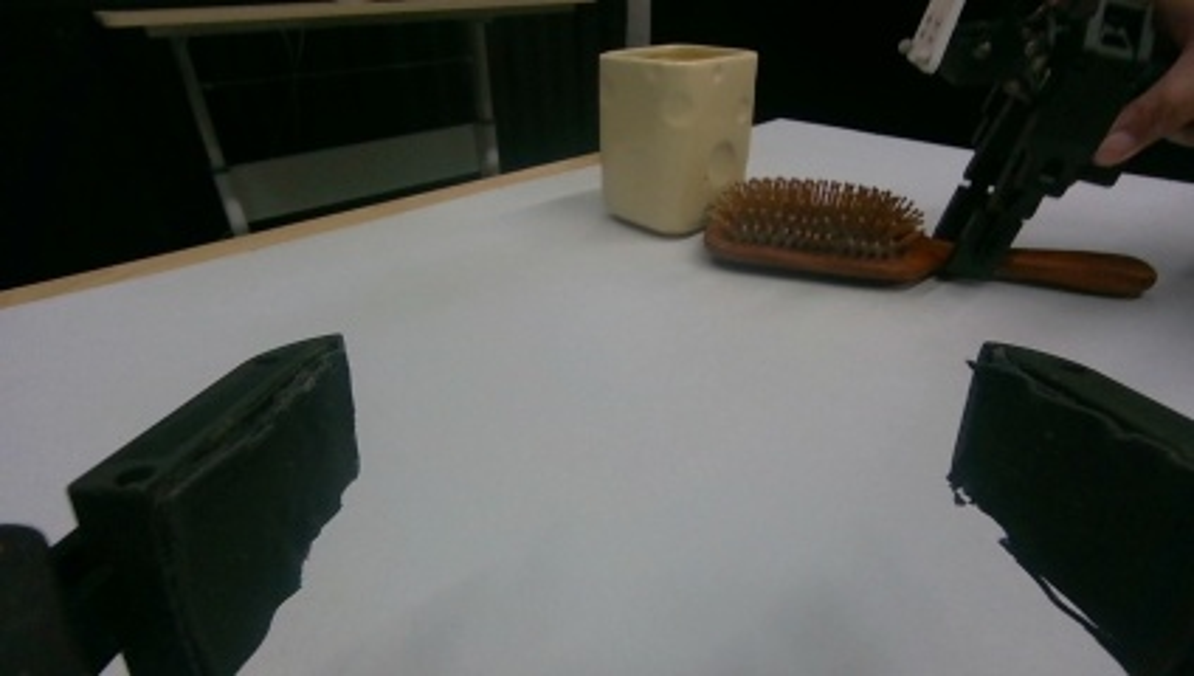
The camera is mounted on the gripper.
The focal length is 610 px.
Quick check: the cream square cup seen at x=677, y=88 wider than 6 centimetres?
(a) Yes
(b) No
(a) Yes
